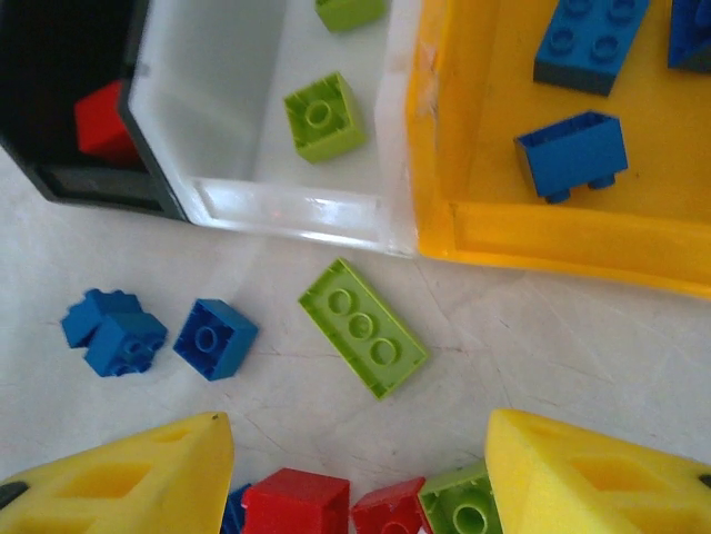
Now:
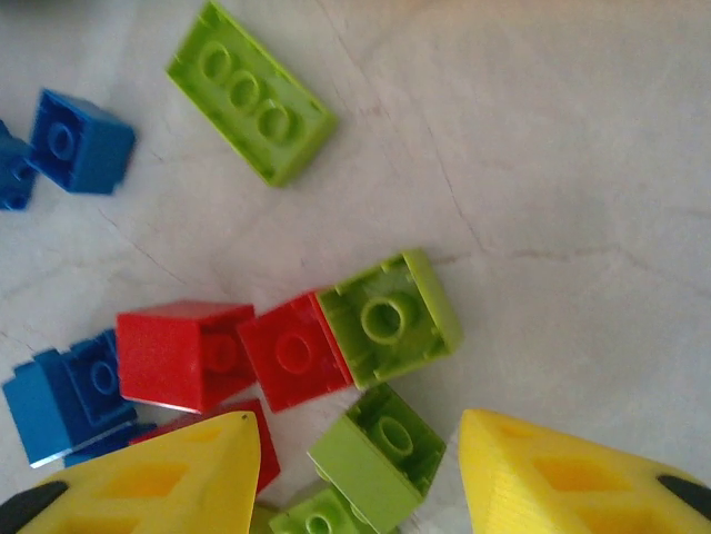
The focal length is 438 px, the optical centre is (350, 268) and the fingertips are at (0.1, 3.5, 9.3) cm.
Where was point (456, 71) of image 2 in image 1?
[518, 332]
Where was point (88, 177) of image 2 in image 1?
[224, 368]
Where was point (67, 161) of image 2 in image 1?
[208, 354]
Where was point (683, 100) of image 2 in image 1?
[678, 382]
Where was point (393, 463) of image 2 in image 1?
out of view
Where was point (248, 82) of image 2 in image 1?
[363, 317]
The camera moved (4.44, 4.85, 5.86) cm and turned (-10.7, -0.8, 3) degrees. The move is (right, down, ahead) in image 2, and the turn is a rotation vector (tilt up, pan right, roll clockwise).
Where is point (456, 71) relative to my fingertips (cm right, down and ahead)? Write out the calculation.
Match in image 1: (518, 332)
Lens distortion: small
Corrected for the turn = (518, 332) rotated by (10.7, 0.8, -3) degrees = (525, 241)
Parallax in y = 241 - 71 = 170 px
Pixels from centre = 241 - 268 = -27 px
Depth = (focal length · move down - pixels from centre · move ahead) / parallax = (438 · 4.85 - (-27) · 5.86) / 170 = (2124.3 - (-158.22)) / 170 = 2282.52 / 170 = 13.4 cm
Right of the camera = (x - centre x) · depth / focal length = (456 - 350) · 13.4 / 438 = 3.2 cm
Down from the camera = (y - centre y) · depth / focal length = (71 - 268) · 13.4 / 438 = -6.0 cm
Offset = (right, down, depth) - fingertips = (3.2, -6.0, 13.4) - (0.1, 3.5, 9.3) = (3.1, -9.5, 4.1) cm
Between the fingers? no
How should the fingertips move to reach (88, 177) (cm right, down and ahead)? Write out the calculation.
Match in image 1: (224, 368)
Lens distortion: small
Corrected for the turn = (224, 368) rotated by (10.7, 0.8, -3) degrees = (237, 290)
Parallax in x = 237 - 88 = 149 px
Pixels from centre = 237 - 350 = -113 px
Depth = (focal length · move right - pixels from centre · move ahead) / parallax = (438 · 4.44 - (-113) · 5.86) / 149 = (1944.72 - (-662.18)) / 149 = 2606.9 / 149 = 17.5 cm
Right of the camera = (x - centre x) · depth / focal length = (88 - 350) · 17.5 / 438 = -10.5 cm
Down from the camera = (y - centre y) · depth / focal length = (177 - 268) · 17.5 / 438 = -3.6 cm
Offset = (right, down, depth) - fingertips = (-10.5, -3.6, 17.5) - (0.1, 3.5, 9.3) = (-10.6, -7.1, 8.2) cm
Between the fingers? no
